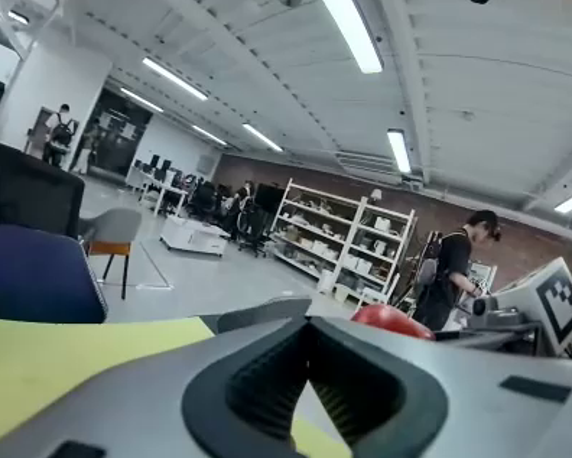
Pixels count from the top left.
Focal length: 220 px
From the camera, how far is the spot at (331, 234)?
about 4.47 m
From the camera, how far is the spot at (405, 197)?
about 4.10 m
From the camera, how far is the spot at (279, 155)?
about 4.93 m
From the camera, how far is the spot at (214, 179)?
about 5.18 m
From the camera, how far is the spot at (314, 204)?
about 4.74 m
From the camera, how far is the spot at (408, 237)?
about 3.69 m
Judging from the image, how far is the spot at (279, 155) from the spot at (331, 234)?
about 2.22 m
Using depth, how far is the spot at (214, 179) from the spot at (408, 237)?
about 4.51 m
